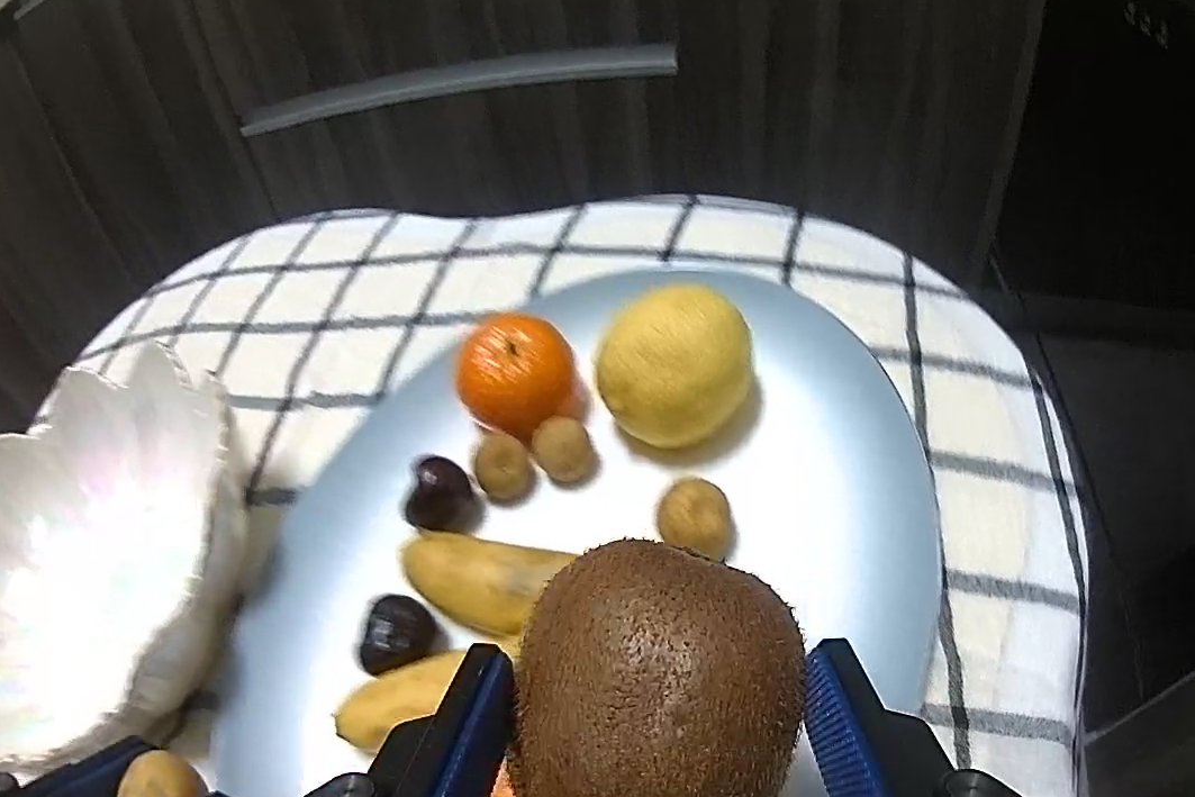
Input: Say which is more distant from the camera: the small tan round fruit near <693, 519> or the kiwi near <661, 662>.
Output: the small tan round fruit
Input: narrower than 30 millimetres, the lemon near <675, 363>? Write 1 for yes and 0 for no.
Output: 0
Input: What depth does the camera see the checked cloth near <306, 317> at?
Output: 348 millimetres
